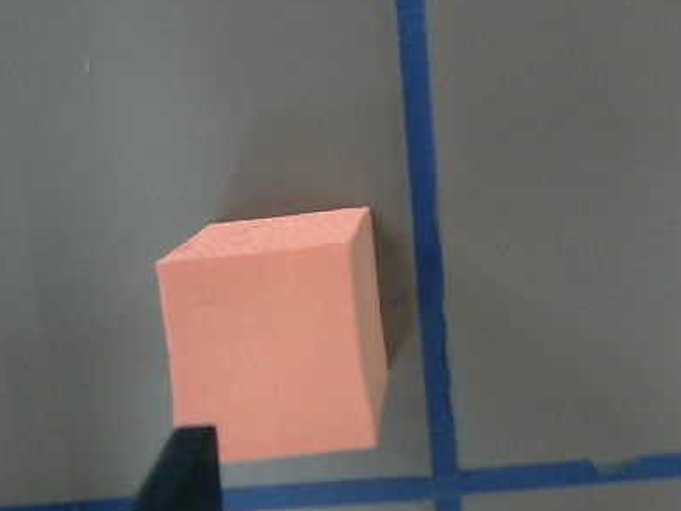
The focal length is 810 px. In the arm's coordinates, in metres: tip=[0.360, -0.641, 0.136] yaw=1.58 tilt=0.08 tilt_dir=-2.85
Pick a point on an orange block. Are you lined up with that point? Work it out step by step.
Orange block: at (270, 298)
Spot straight below the gripper: (446, 297)
Offset right in the image ≈ -0.052 m
Offset up in the image ≈ 0.013 m
Image right, in the arm's axes = (cos(yaw), sin(yaw)) = (cos(1.58), sin(1.58)) = (-0.009, 1.000)
Image up, in the arm's axes = (-sin(yaw), cos(yaw)) = (-1.000, -0.009)
Move = offset right · image right + offset up · image up = -0.052 · (-0.009, 1.000) + 0.013 · (-1.000, -0.009) = (-0.013, -0.052) m
Target = tip + move = (0.360, -0.641) + (-0.013, -0.052) = (0.347, -0.693) m
Length of the move = √((-0.013)² + (-0.052)²) = 0.054 m
Lined up (within 0.02 m)? 0.054 ≥ 0.02, so no
